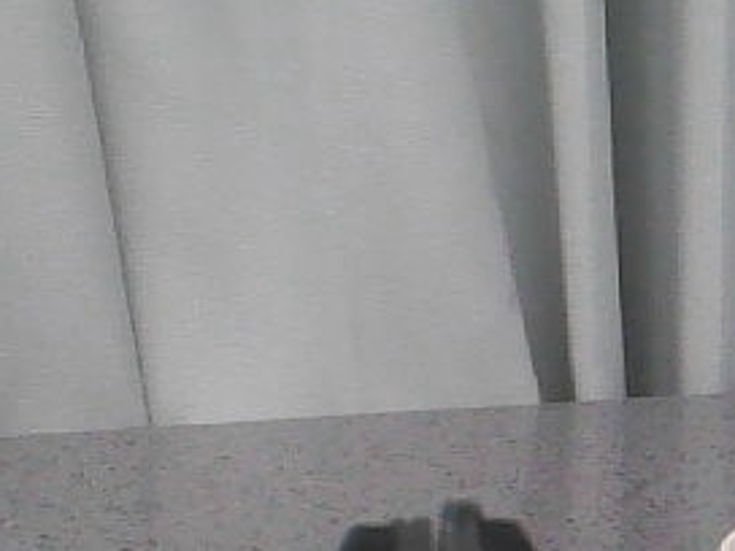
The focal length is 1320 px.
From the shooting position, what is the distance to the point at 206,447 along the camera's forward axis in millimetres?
606

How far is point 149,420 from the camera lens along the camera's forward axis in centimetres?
65.0

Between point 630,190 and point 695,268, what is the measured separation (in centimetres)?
5.1

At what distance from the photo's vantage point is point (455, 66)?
0.62m

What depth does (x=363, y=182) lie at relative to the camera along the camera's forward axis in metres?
0.63

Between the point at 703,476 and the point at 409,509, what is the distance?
122 millimetres

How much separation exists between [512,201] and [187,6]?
18.0 centimetres

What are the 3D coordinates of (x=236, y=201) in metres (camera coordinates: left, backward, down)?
(0.062, -0.634, -0.035)

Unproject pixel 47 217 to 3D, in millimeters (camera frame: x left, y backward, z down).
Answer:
(147, -618, -27)

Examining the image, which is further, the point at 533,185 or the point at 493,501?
the point at 533,185

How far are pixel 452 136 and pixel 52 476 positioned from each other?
0.24 meters

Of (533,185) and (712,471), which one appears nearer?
(712,471)

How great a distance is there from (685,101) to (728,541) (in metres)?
0.28

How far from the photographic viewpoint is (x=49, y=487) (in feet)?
1.85

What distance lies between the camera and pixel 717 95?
24.94 inches

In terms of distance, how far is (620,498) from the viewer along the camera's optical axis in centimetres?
51.2

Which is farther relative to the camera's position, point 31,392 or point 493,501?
point 31,392

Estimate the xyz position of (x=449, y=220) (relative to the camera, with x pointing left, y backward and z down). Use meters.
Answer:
(-0.040, -0.633, -0.027)

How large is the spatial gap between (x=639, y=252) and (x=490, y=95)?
0.11 metres

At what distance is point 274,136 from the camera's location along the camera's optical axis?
627mm

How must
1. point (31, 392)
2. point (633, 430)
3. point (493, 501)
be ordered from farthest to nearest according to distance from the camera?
point (31, 392) > point (633, 430) > point (493, 501)

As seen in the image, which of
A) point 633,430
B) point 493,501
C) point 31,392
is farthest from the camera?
point 31,392

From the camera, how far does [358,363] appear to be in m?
0.65
